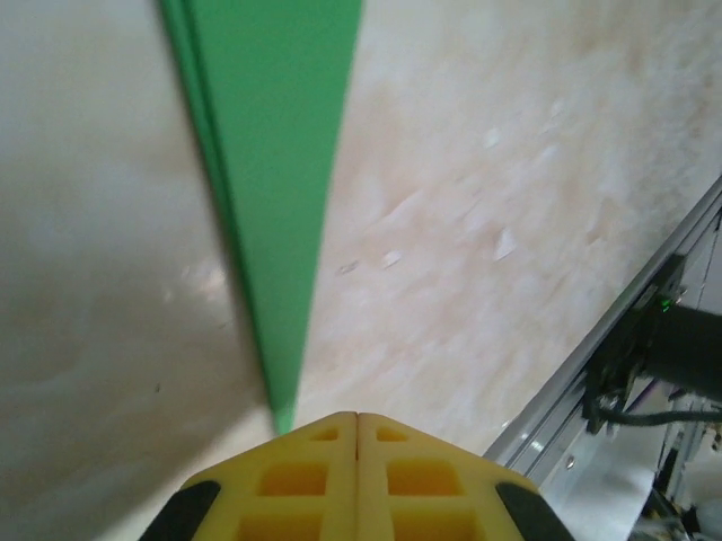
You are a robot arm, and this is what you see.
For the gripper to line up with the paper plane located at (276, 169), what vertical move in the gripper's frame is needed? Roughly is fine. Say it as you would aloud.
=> up: five centimetres
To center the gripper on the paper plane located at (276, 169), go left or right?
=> left
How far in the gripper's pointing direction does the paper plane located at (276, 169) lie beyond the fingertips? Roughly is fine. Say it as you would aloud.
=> two centimetres
